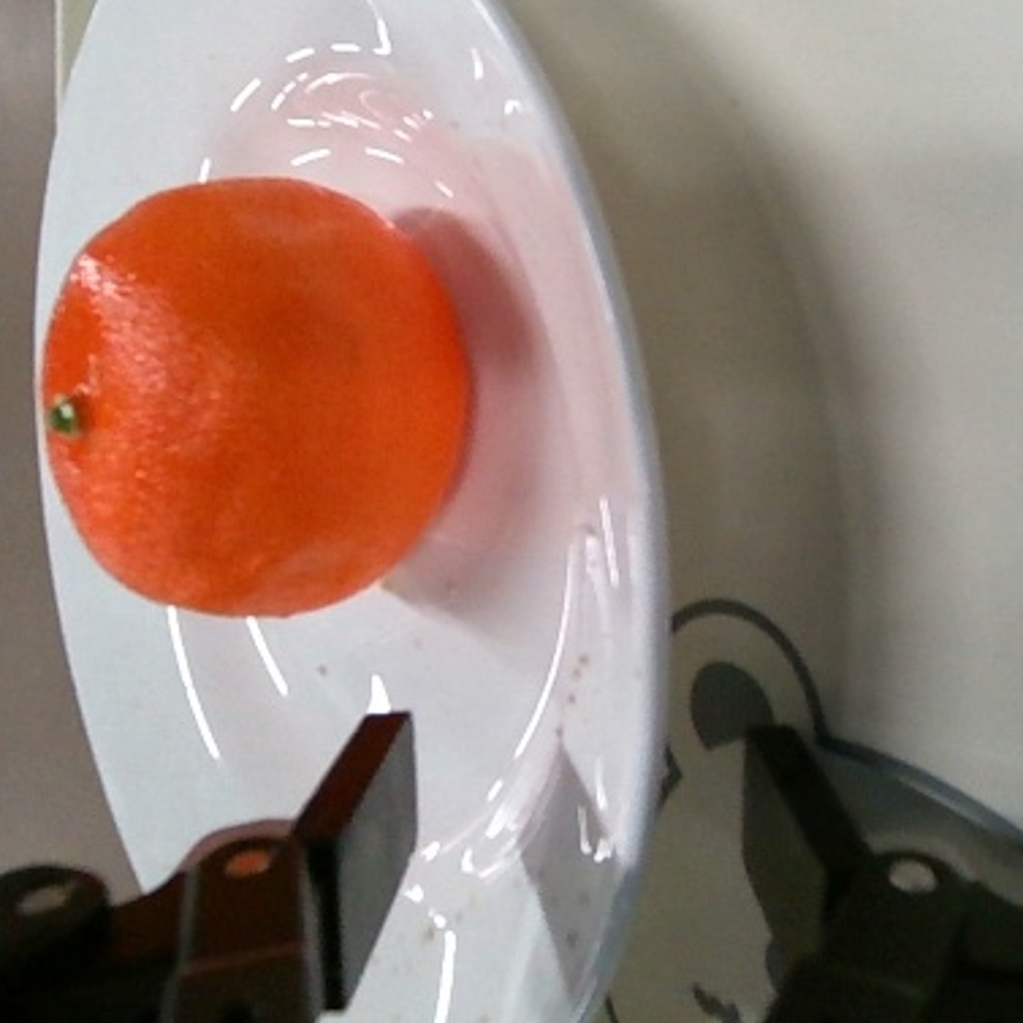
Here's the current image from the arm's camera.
**Someone sharing the camera's viewpoint is told to glance toward the plate seen at (305, 33). With 12 o'clock straight ahead, should they glance nearer 3 o'clock or 9 o'clock?
A. 3 o'clock
B. 9 o'clock**
B

**Scanning the photo from its left edge to its right, does the centre come before or after the orange seen at (253, 400)?
A. before
B. after**
B

**If this image were projected onto a see-through screen, is the plate seen at (305, 33) on the left or right for viewers behind the screen?
A. left
B. right**
B

